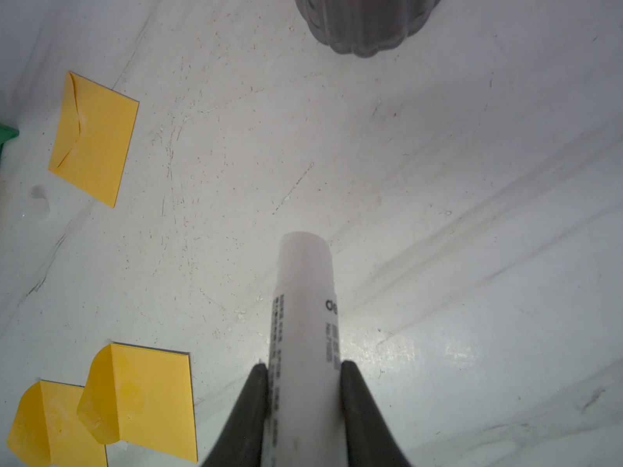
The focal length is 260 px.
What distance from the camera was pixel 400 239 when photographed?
0.203 m

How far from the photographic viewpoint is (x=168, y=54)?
9.62 inches

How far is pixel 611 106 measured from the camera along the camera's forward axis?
16.4 centimetres

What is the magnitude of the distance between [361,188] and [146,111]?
0.229 m

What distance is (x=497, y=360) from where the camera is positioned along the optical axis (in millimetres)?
193

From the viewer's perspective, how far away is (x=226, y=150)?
237 millimetres

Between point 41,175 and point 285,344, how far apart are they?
0.408 metres

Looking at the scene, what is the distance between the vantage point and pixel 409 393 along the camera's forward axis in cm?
21.2

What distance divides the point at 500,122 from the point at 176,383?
362 millimetres

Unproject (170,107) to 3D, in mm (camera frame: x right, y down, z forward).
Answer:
(-138, -115, 249)

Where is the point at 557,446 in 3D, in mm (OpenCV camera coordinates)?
(167, 136, 188)

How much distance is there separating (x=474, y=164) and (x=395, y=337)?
0.132 m

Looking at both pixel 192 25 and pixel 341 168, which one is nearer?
pixel 341 168

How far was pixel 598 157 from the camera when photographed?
0.550ft

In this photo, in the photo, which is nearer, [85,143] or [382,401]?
[382,401]

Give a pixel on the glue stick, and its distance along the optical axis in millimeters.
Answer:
[305, 307], 91 millimeters

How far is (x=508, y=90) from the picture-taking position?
0.579 ft

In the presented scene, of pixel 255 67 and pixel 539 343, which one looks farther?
pixel 255 67
